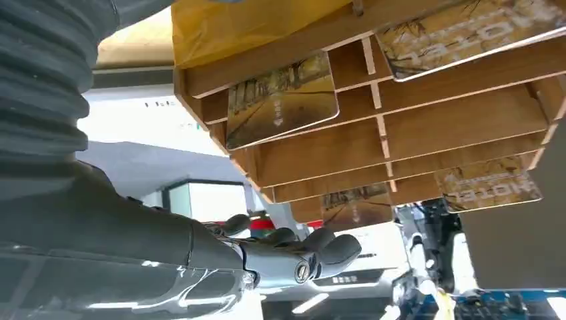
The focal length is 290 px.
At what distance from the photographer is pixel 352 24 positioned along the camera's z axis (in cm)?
13.5

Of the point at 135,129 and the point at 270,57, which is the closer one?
the point at 270,57

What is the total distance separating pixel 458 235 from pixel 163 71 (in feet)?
6.810

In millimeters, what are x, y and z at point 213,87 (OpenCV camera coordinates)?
(-39, -42, 160)

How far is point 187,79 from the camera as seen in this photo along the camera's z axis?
16.8 cm

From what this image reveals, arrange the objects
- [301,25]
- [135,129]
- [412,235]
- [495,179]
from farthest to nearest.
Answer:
[412,235] > [135,129] > [495,179] > [301,25]

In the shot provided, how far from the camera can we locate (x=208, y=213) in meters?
3.679

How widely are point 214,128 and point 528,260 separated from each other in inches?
11.94

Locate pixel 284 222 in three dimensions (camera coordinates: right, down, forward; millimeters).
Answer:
(5, 310, 1491)

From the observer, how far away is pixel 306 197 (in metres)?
0.249

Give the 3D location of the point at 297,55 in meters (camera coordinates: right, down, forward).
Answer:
(0.007, -0.053, 0.143)

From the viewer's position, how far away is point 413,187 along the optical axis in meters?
0.253

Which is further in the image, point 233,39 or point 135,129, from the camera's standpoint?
point 135,129

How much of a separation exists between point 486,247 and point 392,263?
283.57 inches

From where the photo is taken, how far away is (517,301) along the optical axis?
356.0 centimetres

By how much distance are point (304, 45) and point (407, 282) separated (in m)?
5.790

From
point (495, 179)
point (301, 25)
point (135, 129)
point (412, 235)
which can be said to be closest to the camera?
point (301, 25)

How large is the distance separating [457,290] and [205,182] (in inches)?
114.80

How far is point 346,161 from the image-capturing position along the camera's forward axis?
0.222 meters

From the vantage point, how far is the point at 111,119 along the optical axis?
0.261 meters

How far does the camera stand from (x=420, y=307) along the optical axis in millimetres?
5279

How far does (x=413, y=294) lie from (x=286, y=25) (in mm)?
6245

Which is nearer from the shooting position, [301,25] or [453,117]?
[301,25]
